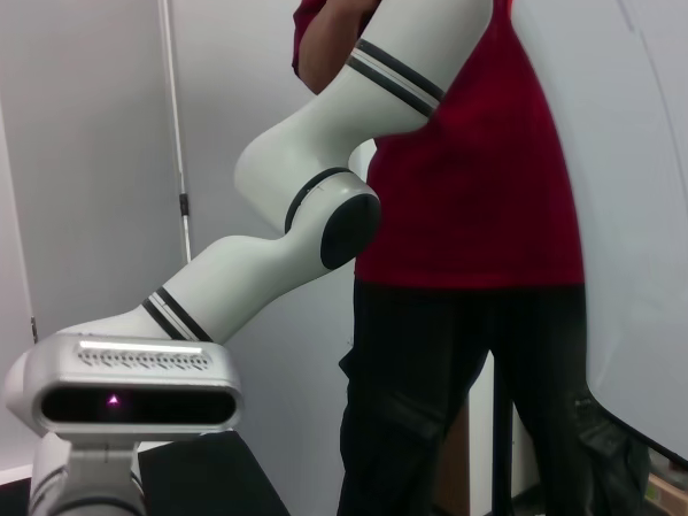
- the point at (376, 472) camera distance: 0.940 meters
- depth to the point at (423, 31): 0.446 meters
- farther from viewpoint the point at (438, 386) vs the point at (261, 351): the point at (261, 351)
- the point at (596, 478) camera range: 0.901 meters
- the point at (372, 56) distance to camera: 0.454 meters
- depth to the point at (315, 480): 1.429 meters
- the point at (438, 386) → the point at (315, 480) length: 0.628 meters
